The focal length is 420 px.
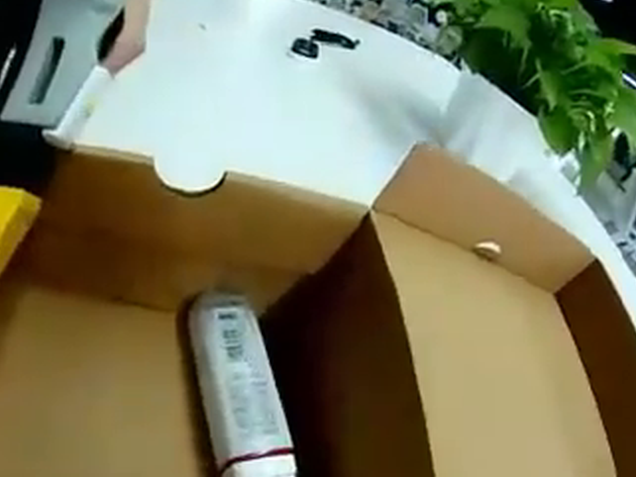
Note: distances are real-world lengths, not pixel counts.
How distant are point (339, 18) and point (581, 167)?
3.307 ft

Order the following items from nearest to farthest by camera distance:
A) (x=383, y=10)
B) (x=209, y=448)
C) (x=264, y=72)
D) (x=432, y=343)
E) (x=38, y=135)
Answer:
(x=38, y=135) → (x=432, y=343) → (x=209, y=448) → (x=264, y=72) → (x=383, y=10)

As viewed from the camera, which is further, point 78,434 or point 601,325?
point 601,325

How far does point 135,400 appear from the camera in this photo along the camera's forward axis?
160 mm

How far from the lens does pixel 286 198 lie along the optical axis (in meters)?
0.167

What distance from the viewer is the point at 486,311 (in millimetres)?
171

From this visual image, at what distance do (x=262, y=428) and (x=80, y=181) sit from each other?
4.72 inches

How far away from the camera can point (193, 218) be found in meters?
0.164

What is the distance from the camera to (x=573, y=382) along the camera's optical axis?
0.572 ft

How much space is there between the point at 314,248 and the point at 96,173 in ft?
0.318

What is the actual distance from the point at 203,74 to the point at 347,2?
4.950 metres

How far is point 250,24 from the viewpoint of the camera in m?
0.733

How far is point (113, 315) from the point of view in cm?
18.5

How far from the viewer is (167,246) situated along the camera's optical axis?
0.171 metres

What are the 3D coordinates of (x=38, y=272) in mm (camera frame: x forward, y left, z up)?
(166, 131, -11)

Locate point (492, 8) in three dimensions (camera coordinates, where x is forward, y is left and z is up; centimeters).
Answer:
(41.0, -21.3, 27.7)

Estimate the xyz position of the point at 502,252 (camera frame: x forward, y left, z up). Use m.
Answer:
(0.211, -0.100, -0.004)

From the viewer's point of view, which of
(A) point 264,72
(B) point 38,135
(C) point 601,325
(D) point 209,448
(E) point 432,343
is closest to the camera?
(B) point 38,135

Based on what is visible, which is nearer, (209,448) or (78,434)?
(78,434)

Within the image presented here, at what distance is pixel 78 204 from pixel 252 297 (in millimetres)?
94

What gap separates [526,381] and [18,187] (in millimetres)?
202

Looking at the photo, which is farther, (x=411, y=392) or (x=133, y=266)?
(x=133, y=266)

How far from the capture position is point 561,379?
0.170 meters
